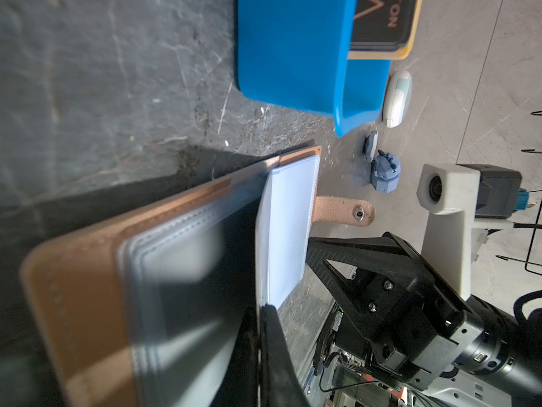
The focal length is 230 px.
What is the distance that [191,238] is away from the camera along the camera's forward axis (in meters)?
0.072

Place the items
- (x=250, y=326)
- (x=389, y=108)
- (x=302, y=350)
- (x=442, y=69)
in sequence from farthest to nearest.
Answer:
(x=442, y=69)
(x=389, y=108)
(x=302, y=350)
(x=250, y=326)

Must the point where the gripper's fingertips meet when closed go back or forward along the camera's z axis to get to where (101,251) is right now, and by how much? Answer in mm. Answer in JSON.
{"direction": "back", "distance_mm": 46}

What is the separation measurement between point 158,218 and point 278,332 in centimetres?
5.6

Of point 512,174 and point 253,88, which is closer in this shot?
point 253,88

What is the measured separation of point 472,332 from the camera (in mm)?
147

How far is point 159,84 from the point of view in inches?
2.29

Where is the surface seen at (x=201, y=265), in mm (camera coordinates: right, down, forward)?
(-25, 20, 80)

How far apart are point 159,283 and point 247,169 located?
54mm

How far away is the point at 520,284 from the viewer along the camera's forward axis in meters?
0.569

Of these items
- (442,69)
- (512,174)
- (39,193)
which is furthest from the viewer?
(442,69)

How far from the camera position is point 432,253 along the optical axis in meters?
0.195

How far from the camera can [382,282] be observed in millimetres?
181

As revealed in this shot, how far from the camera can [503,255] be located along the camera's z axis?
1.877ft

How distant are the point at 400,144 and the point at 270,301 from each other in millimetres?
662

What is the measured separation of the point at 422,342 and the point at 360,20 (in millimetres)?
179

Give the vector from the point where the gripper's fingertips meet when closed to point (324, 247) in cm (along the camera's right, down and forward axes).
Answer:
(4.9, -1.3, 9.3)

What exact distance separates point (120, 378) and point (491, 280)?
801mm

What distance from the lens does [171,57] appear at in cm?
5.9

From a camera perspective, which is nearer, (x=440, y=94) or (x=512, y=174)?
(x=512, y=174)

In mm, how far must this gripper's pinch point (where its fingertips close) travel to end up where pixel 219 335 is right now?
19

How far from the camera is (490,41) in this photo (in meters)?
0.542

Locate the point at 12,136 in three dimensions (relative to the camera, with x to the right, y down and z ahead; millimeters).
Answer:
(-46, -11, 38)

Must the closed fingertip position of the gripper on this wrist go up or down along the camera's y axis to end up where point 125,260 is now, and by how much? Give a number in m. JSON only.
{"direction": "up", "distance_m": 0.034}

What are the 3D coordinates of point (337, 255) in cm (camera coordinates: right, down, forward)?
(5.3, 3.8, 18.7)

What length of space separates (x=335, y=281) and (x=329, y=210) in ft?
0.179

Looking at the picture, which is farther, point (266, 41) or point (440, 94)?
point (440, 94)
